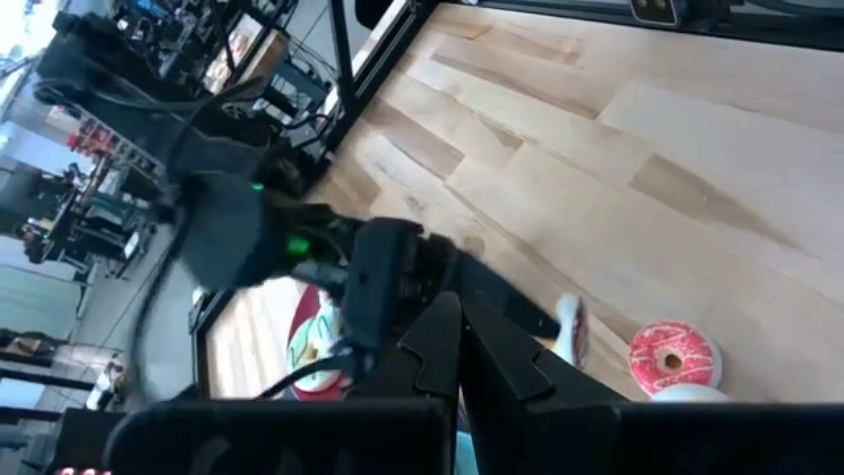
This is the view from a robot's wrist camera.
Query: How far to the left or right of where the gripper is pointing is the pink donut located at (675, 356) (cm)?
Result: Right 13.9 centimeters.
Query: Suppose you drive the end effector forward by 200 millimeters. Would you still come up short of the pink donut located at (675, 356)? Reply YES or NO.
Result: NO.
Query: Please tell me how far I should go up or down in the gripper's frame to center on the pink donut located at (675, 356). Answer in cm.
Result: Down 9.6 centimeters.
